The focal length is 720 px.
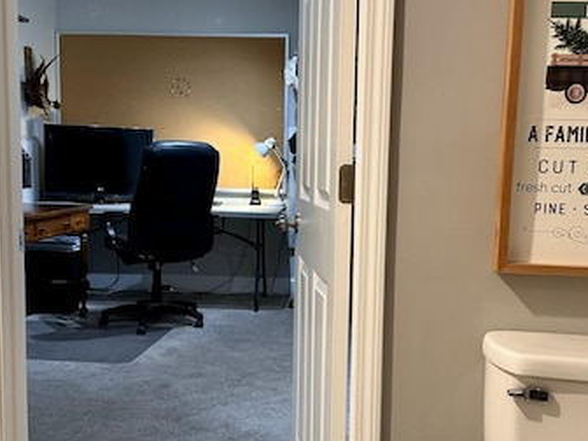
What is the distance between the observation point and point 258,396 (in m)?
3.34

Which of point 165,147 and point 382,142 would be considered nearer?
point 382,142

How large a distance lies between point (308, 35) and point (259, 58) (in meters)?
3.62

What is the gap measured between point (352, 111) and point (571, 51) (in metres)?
0.45

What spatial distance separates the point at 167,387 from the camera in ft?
11.2

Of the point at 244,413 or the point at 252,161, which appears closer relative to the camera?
the point at 244,413

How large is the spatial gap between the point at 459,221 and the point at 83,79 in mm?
4750

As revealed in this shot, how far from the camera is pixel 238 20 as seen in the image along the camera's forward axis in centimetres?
548

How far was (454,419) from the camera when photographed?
1.51 meters

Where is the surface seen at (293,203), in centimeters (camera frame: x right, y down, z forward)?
(0, -12, 520)

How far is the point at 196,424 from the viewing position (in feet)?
9.76

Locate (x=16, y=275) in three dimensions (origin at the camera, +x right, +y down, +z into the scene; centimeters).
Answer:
(-62, 12, 163)

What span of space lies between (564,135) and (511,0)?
0.28m

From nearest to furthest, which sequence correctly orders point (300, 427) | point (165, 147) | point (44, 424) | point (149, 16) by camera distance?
1. point (300, 427)
2. point (44, 424)
3. point (165, 147)
4. point (149, 16)

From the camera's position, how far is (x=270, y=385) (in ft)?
11.4

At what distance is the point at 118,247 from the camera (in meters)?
4.51

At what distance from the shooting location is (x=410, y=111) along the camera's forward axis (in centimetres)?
147

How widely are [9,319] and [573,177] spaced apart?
123 centimetres

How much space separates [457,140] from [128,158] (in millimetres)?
4033

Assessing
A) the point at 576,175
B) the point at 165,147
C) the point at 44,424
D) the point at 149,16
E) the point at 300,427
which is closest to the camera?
the point at 576,175

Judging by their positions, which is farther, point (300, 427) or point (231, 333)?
point (231, 333)

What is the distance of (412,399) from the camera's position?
1.52 m

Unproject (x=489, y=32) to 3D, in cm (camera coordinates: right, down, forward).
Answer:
(39, -38, 145)
